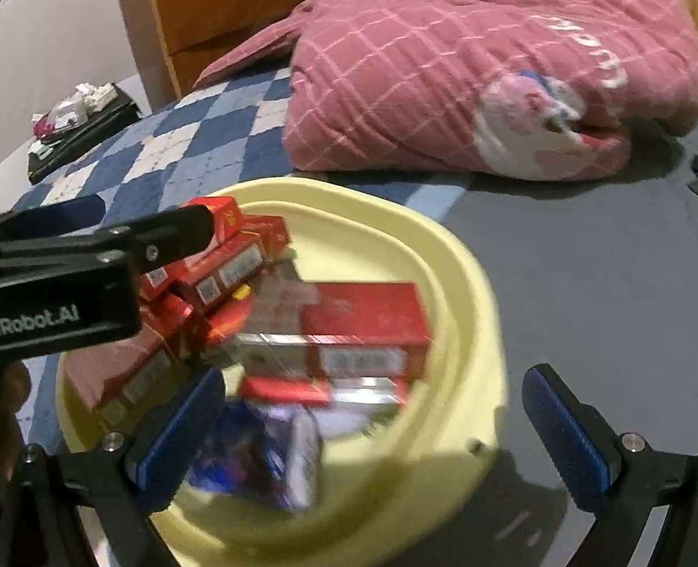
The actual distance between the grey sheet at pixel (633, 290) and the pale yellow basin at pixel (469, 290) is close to 16 cm.
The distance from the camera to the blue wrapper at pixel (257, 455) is 15 cm.
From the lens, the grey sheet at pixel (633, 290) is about 21 cm away.
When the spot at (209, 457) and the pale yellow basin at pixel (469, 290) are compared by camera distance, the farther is the pale yellow basin at pixel (469, 290).
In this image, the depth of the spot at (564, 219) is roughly 28 cm.
